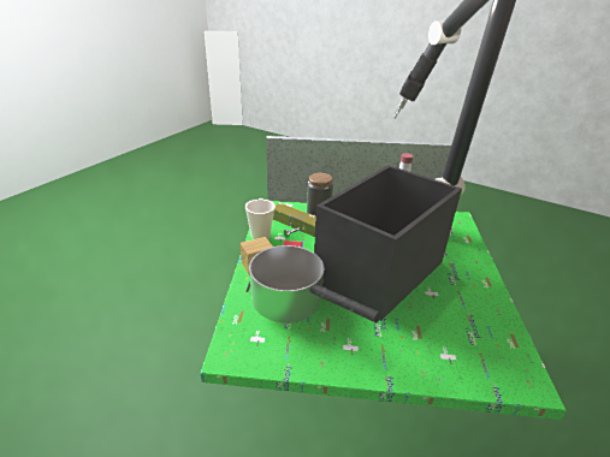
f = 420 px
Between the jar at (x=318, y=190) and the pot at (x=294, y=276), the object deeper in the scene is the jar.
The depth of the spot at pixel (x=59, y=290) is 2162 mm.
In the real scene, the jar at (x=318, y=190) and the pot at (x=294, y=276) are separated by 297 mm, point to point.
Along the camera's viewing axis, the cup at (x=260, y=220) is 1165 mm out.
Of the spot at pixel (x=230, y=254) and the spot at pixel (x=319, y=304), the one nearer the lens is the spot at pixel (x=319, y=304).
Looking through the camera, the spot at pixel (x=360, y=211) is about 1095 mm away.
